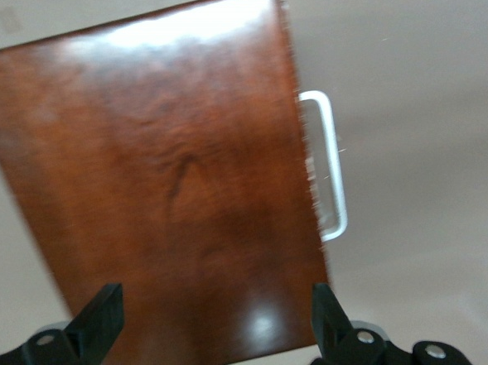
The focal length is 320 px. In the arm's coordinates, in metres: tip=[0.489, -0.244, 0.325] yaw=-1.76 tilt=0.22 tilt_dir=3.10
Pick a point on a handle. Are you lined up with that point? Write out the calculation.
Handle: pixel (319, 96)
Going straight down, the gripper lands at: (220, 197)
Error right in the image: about 0.143 m
Error up in the image: about 0.066 m
Image right, in the arm's axes = (cos(yaw), sin(yaw)) = (cos(-1.76), sin(-1.76)) = (-0.188, -0.982)
Image up, in the arm's axes = (-sin(yaw), cos(yaw)) = (0.982, -0.188)
Move = error right * image right + error up * image up = 0.143 * (-0.188, -0.982) + 0.066 * (0.982, -0.188) = (0.038, -0.153) m
New position = tip + move = (0.489, -0.244) + (0.038, -0.153) = (0.527, -0.397) m
Distance to move = sqrt(0.038^2 + (-0.153)^2) = 0.158 m
Lined up (within 0.02 m)? 0.158 >= 0.02, so no
